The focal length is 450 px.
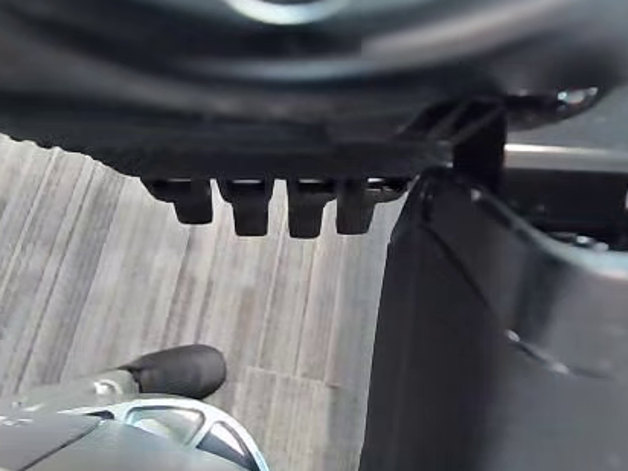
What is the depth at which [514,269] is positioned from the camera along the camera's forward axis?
4.7 cm

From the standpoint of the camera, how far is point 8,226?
525 mm

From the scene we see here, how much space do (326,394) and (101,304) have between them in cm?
30.8

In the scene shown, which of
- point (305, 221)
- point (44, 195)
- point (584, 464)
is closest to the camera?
point (584, 464)

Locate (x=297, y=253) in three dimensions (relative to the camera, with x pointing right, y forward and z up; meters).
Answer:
(-0.023, 0.627, -0.026)

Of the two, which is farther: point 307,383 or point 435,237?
point 307,383

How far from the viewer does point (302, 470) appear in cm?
55.7

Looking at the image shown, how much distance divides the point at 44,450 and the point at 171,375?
15.95 inches

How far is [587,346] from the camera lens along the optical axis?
0.045 metres

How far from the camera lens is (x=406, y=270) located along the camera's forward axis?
6.6 cm

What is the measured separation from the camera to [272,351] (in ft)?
1.913

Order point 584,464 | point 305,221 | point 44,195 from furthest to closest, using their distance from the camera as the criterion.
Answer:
point 44,195 → point 305,221 → point 584,464

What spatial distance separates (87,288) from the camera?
0.535 meters

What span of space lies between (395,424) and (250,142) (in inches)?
1.77

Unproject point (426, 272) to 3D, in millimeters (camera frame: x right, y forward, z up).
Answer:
(15, 60, -5)

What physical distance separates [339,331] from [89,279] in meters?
0.328

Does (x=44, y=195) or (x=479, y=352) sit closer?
(x=479, y=352)

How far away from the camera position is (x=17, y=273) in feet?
1.691

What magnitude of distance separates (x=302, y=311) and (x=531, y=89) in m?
0.569

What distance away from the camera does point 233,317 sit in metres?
0.579

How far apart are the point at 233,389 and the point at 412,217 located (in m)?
0.541

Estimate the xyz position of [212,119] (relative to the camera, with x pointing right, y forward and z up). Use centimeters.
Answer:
(-1.3, 5.7, 1.5)
